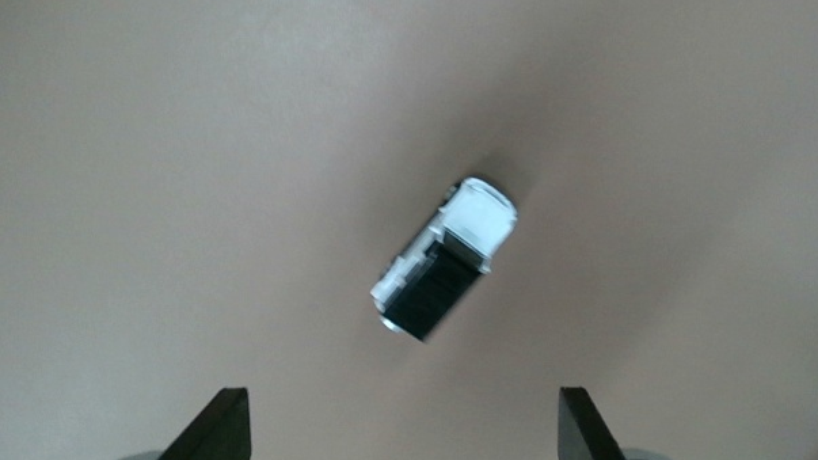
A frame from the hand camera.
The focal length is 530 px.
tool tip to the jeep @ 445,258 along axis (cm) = 20.9
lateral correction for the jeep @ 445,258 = right
